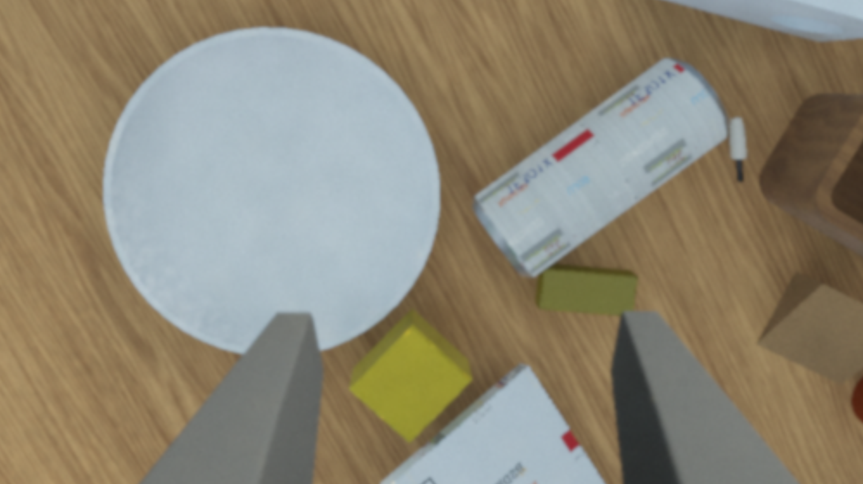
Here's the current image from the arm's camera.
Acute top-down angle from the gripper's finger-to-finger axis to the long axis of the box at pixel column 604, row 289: 6°
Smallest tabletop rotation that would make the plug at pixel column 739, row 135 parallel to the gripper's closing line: 84°
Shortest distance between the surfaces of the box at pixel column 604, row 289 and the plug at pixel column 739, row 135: 8 cm
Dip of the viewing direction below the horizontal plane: 78°
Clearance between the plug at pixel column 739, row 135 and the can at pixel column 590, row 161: 2 cm
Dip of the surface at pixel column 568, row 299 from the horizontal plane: 0°
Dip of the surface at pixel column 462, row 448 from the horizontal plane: 22°
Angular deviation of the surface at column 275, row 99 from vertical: 90°
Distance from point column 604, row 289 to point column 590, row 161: 9 cm
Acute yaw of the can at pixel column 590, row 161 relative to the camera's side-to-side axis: 36°
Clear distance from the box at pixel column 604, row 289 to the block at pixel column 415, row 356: 5 cm
